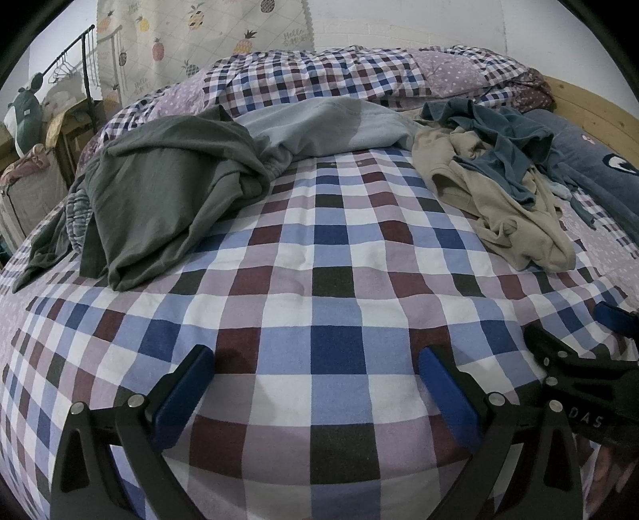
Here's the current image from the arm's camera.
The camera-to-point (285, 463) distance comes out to 2.7 inches.
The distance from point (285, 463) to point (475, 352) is 3.9 inches.
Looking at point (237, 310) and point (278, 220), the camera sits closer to point (237, 310).
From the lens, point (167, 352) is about 4.3 inches away.
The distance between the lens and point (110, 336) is 4.5 inches.
